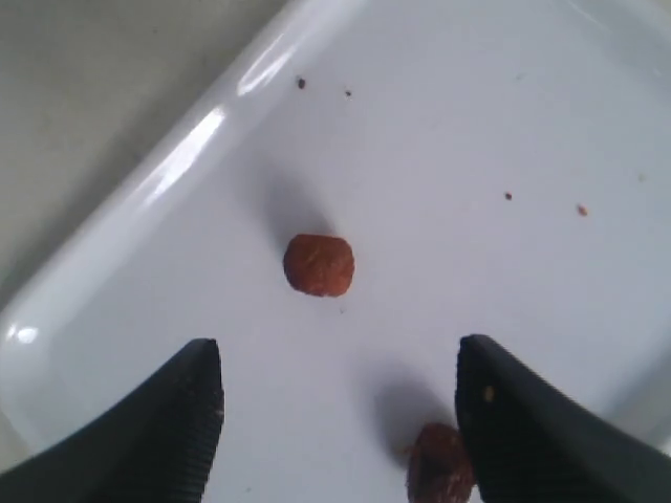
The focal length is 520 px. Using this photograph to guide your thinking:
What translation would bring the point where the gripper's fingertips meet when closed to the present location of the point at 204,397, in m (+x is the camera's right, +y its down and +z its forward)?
(-0.027, 0.000, -0.015)

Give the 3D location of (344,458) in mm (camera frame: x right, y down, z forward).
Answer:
(4, 80, 182)

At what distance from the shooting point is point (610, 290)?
6.76 inches

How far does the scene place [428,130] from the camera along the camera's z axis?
7.31 inches

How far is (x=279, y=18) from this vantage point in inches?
7.55

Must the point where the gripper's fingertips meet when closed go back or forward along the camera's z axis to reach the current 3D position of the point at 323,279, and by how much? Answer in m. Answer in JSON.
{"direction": "forward", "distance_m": 0.046}

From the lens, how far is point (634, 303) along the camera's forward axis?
170mm

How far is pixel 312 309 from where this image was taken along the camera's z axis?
0.617ft

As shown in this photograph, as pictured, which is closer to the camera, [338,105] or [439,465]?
[439,465]

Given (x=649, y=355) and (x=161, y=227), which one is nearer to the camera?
(x=649, y=355)

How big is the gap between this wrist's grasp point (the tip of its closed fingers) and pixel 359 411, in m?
0.070

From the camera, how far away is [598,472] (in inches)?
2.61

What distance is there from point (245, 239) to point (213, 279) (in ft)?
0.064

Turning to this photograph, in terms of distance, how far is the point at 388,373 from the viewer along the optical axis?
0.182m

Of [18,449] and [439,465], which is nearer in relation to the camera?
[439,465]

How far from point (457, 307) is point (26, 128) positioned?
18.9cm

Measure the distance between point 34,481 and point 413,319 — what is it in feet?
0.439

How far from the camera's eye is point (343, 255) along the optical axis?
171 millimetres

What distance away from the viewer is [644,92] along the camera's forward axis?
0.174 metres

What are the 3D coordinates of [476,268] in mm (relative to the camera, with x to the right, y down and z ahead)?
(50, 13, 179)

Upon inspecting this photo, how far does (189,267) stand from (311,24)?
10.2 cm

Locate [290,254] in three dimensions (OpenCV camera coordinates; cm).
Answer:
(-1.4, 0.7, 17.2)

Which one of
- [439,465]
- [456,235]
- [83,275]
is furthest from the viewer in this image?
[83,275]

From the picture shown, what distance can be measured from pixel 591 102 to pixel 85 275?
0.642 feet

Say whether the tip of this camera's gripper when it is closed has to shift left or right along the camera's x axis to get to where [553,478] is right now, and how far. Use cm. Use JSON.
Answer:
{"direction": "right", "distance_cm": 2.9}

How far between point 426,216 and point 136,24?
14.1 centimetres

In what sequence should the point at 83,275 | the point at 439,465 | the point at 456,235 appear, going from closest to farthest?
the point at 439,465 → the point at 456,235 → the point at 83,275
